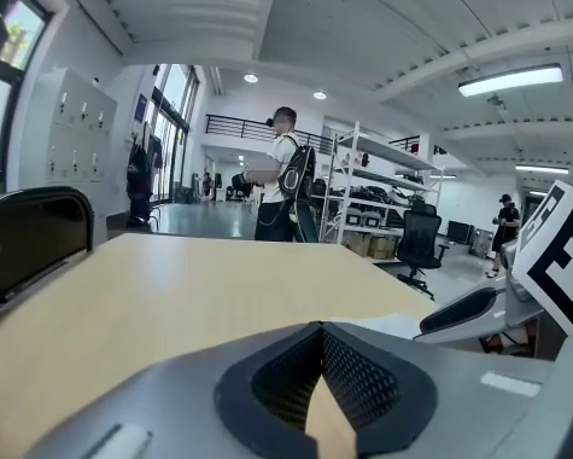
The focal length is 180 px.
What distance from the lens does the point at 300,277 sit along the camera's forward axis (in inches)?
19.37

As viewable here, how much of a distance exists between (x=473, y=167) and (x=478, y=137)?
5.802ft

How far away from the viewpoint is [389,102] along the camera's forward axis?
235.8 centimetres

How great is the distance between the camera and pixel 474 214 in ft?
12.478

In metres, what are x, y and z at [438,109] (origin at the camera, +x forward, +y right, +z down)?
(2.095, 2.447, -2.101)

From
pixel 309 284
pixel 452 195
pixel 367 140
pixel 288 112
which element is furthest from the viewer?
pixel 452 195

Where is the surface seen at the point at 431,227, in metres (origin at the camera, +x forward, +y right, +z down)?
(1.792, 1.750, -0.035)

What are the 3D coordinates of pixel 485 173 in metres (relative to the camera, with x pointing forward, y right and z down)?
(3.262, 5.617, -1.742)

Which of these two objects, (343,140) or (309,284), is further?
(343,140)

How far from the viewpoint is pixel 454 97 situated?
1.641m

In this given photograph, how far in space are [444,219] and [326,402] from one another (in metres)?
6.925

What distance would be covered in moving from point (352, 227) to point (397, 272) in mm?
1042

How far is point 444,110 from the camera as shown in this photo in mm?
2056

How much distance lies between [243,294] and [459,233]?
21.563ft

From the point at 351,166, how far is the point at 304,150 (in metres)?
1.039

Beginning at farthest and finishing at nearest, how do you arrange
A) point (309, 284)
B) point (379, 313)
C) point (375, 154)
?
1. point (375, 154)
2. point (309, 284)
3. point (379, 313)

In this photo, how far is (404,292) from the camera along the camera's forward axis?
414 millimetres

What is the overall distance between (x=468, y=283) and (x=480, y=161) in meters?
3.752

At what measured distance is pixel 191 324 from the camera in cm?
27.7

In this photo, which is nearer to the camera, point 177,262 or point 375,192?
point 177,262

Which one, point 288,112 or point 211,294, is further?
point 288,112

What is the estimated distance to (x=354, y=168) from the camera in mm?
2109

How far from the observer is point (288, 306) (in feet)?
1.168
